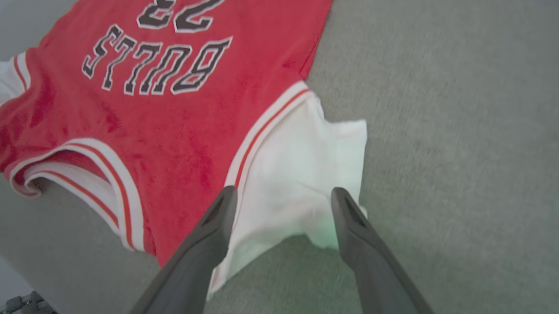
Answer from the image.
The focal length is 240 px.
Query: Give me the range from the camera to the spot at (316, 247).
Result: Maybe 15.1cm.
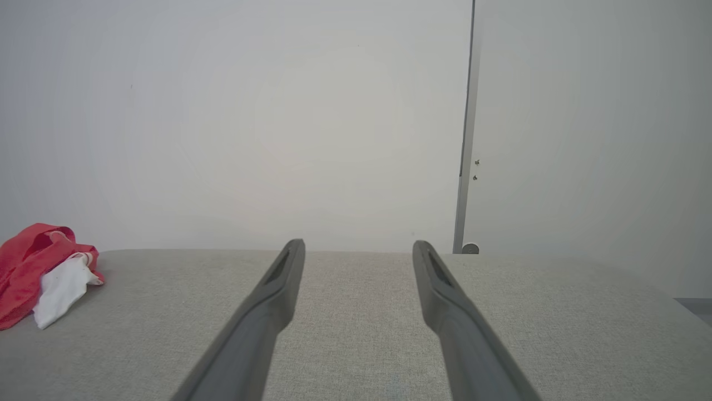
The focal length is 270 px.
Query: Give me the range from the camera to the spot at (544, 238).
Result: Maybe 71.3cm.
